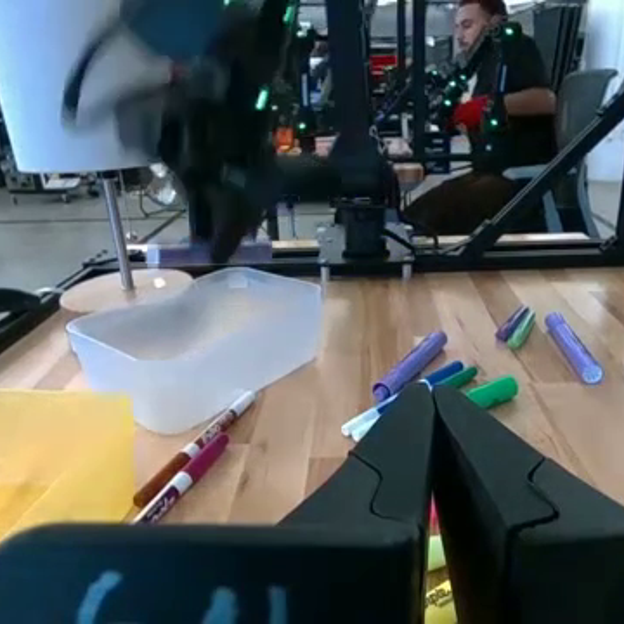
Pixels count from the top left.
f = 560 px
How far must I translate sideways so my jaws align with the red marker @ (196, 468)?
left 135 millimetres

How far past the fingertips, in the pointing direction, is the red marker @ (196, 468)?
about 213 millimetres

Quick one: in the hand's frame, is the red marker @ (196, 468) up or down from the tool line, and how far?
down 162 millimetres

